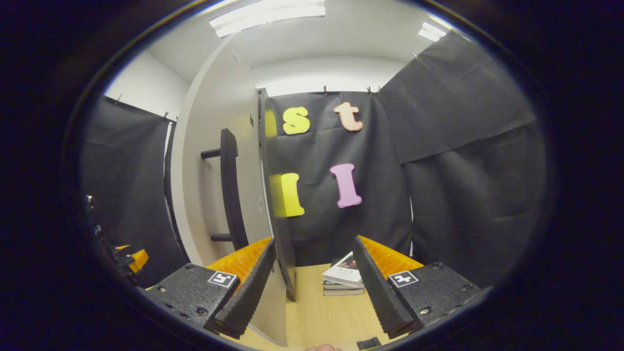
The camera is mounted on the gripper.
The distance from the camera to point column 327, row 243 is 0.853 m.
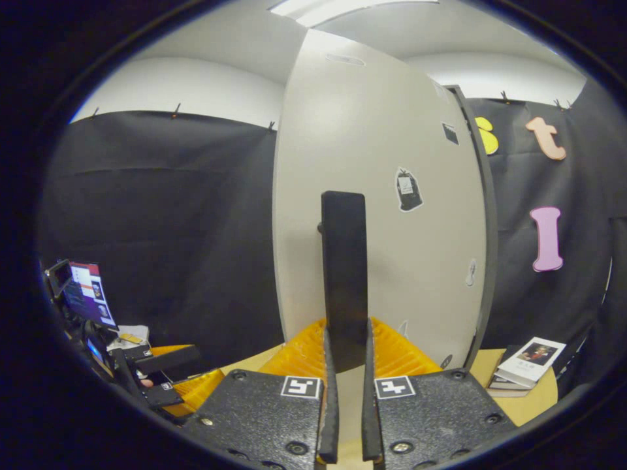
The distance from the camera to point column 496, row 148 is 0.552 m.
